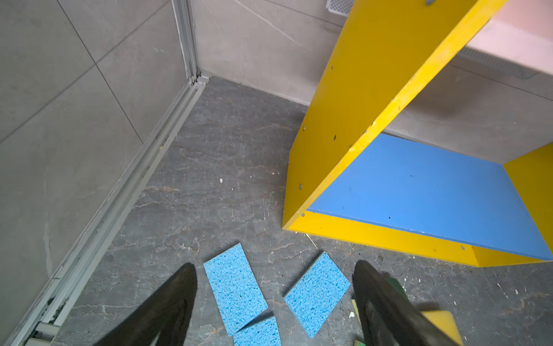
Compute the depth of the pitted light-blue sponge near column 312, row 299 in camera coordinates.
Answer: ~36.7 centimetres
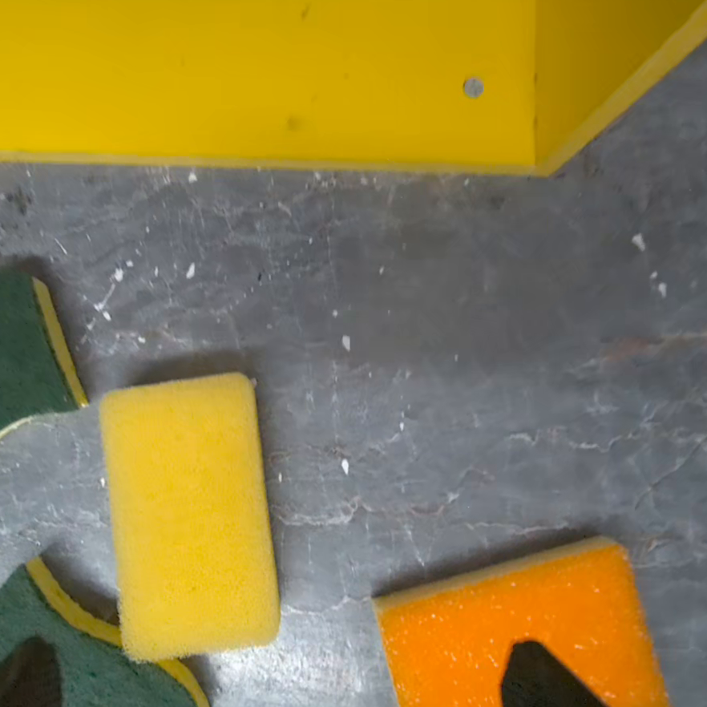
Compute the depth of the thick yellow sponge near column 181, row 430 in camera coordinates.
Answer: ~24.4 centimetres
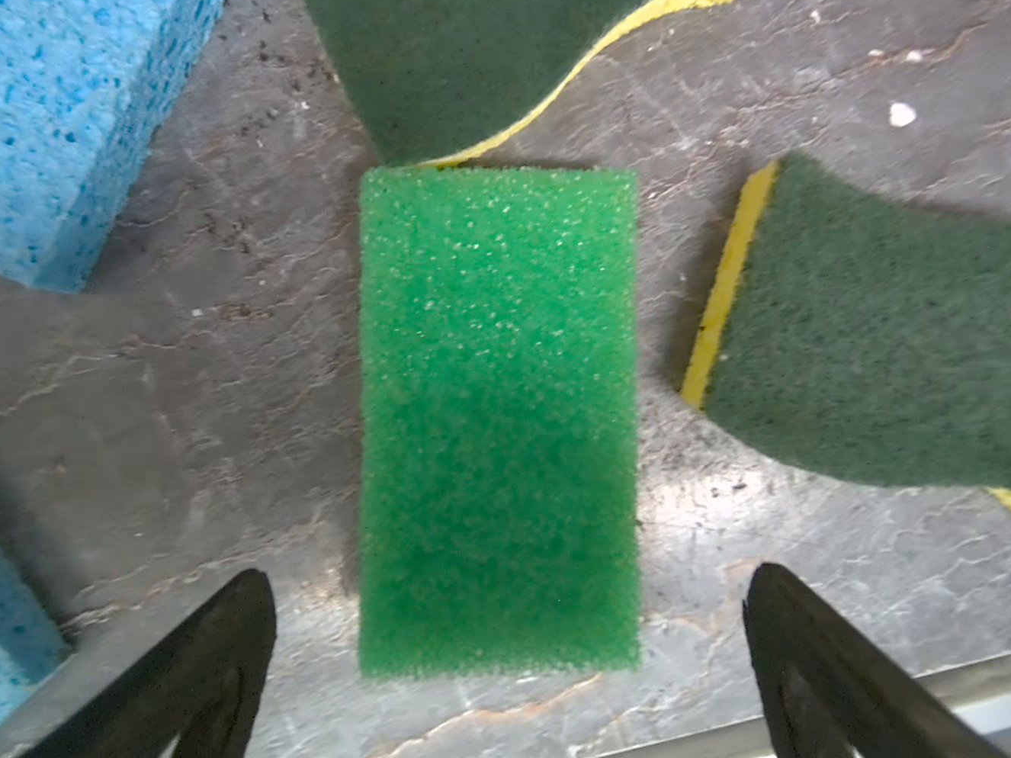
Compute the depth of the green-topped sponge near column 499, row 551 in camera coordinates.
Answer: ~12.1 centimetres
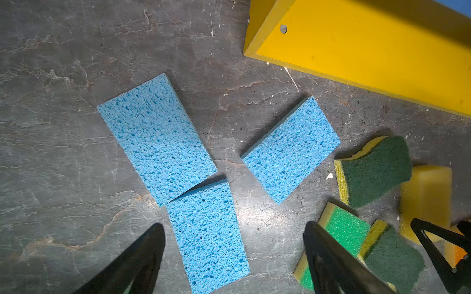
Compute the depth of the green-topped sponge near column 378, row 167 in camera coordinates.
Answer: ~23.3 centimetres
